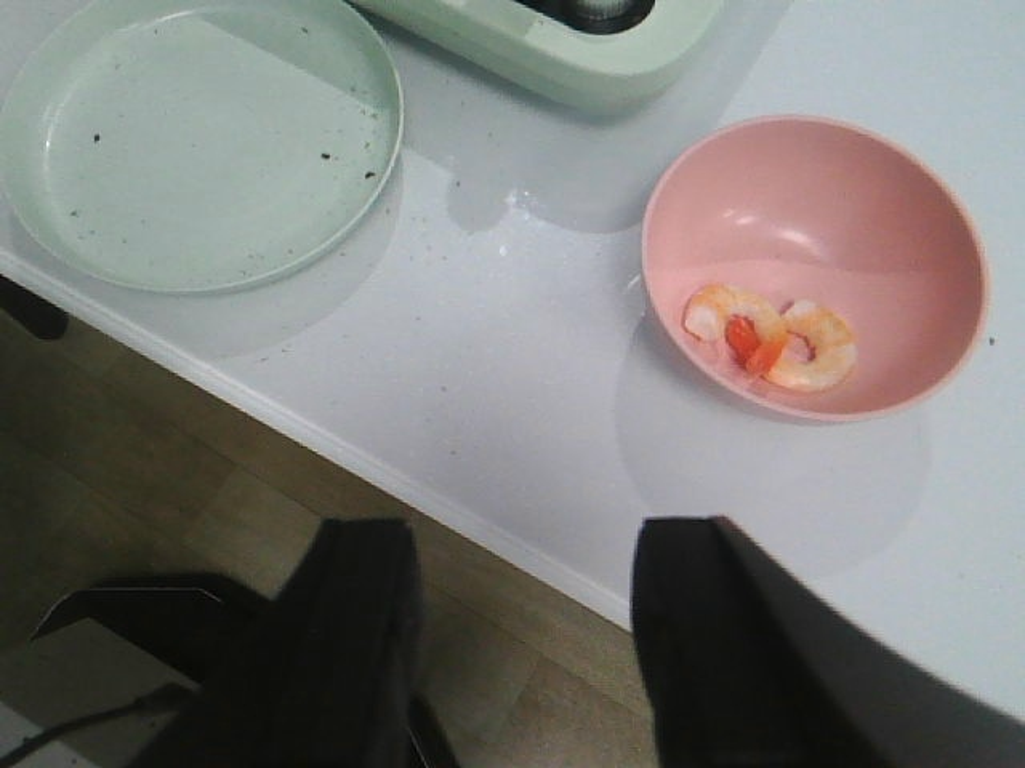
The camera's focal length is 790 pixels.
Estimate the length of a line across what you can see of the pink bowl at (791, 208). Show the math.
Actual span ≈ 13.3 cm
Edge pixels: (655, 189), (971, 347)
Span in pixels = √((971 − 655)² + (347 − 189)²) = 353 px
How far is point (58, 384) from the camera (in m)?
1.179
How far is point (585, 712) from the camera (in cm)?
103.6
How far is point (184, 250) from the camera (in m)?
0.362
